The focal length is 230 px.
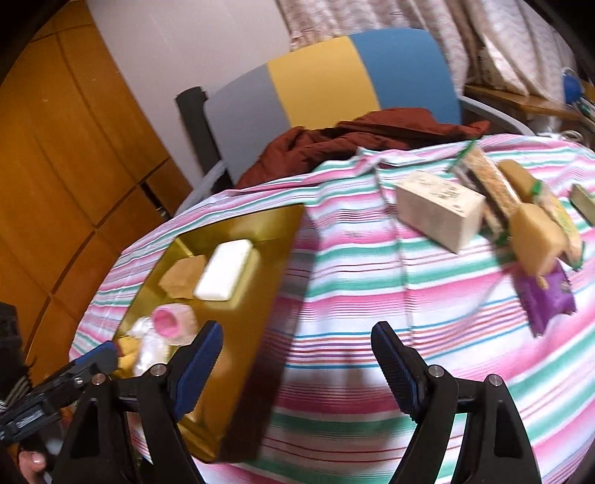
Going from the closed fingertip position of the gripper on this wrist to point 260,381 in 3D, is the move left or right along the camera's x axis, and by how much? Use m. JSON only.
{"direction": "left", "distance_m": 0.027}

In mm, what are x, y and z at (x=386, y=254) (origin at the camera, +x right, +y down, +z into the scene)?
(95, -7, 229)

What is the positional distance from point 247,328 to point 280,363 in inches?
3.03

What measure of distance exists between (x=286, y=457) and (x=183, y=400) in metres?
0.129

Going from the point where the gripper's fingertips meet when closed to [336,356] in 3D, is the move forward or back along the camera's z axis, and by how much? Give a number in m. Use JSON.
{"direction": "forward", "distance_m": 0.047}

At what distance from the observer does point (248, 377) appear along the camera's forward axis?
0.454ft

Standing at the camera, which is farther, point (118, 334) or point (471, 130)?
point (471, 130)

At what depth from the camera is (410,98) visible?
0.648m

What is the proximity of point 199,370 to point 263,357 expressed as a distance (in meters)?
0.081

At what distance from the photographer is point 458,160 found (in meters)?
0.189

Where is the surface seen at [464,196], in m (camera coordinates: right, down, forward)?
(0.169, -0.065, 0.177)

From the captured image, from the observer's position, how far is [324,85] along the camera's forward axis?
0.702 m

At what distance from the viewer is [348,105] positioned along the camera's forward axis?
28.83 inches

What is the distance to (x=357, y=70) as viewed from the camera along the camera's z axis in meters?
0.637

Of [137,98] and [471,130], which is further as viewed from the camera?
[137,98]

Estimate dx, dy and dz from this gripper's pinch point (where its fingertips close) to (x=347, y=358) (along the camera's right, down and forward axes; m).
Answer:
(0.041, 0.042, 0.042)

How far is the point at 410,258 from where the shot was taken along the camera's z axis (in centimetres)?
21.3

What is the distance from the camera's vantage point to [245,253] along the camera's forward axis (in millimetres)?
316

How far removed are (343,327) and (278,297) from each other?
0.209 ft

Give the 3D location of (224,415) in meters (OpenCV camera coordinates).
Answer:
(-0.069, 0.148, 0.175)

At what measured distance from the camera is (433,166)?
0.308m

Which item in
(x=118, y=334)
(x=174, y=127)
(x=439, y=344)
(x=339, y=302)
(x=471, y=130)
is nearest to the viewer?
(x=439, y=344)

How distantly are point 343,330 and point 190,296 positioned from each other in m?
0.230

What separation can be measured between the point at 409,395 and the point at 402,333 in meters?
0.112

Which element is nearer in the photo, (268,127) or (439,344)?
(439,344)

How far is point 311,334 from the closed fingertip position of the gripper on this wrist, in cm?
8.1

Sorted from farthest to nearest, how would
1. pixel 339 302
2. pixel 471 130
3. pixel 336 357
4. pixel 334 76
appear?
pixel 334 76 > pixel 471 130 > pixel 339 302 > pixel 336 357
